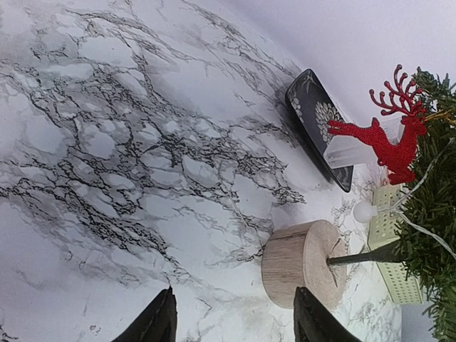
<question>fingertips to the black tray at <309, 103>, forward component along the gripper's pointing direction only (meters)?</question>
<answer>Around 0.366 meters</answer>
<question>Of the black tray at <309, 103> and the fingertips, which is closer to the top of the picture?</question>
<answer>The black tray at <309, 103></answer>
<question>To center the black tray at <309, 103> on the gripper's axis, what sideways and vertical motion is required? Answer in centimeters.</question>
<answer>13.8 centimeters right, 3.6 centimeters up</answer>
